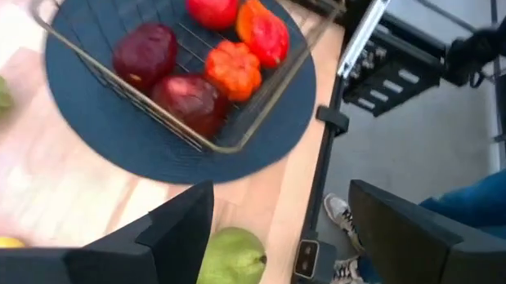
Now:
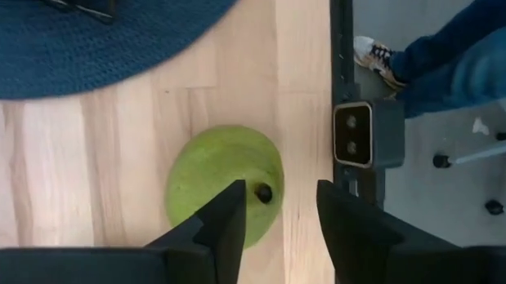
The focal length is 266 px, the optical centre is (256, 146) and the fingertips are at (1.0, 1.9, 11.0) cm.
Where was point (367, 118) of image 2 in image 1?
[315, 250]
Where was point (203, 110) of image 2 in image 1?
[229, 215]
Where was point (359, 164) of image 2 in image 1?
[305, 276]
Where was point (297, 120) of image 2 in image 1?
[278, 239]
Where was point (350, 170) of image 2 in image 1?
[301, 282]
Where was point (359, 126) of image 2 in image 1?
[311, 254]
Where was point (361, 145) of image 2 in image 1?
[309, 265]
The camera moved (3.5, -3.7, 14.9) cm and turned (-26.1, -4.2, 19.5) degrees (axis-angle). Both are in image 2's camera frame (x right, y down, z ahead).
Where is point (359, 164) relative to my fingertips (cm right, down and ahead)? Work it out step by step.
Same point in image 1: (305, 276)
Lens distortion: small
Without the rotation = (305, 276) rotated by (26.1, 4.2, -19.5) degrees = (338, 124)
Disparity in y = 124 - 164 = -40 px
Pixels from centre = 124 - 146 = -22 px
Depth = (focal length * move down - pixels from centre * move ahead) / disparity = (266 * (-3.7) - (-22) * 14.9) / (-40) = (-984.2 - (-327.8)) / (-40) = -656.4 / (-40) = 16.4 cm
Right of the camera = (x - centre x) * depth / focal length = (359 - 256) * 16.4 / 266 = 6.4 cm
Down from the camera = (y - centre y) * depth / focal length = (164 - 146) * 16.4 / 266 = 1.1 cm
From the fingertips = (right, down, depth) - fingertips = (6.4, 1.1, 16.4) - (1.0, 1.9, 11.0) = (5.4, -0.8, 5.4) cm
Between the fingers? no
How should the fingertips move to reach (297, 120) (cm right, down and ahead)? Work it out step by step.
Same point in image 1: (278, 239)
Lens distortion: small, but there's too little parallax to triangulate reliably
Depth ~ 20.2 cm
Right of the camera = (x - centre x) * depth / focal length = (297 - 256) * 20.2 / 266 = 3.1 cm
Down from the camera = (y - centre y) * depth / focal length = (120 - 146) * 20.2 / 266 = -2.0 cm
From the fingertips = (right, down, depth) - fingertips = (3.1, -2.0, 20.2) - (1.0, 1.9, 11.0) = (2.1, -3.9, 9.2) cm
Between the fingers? no
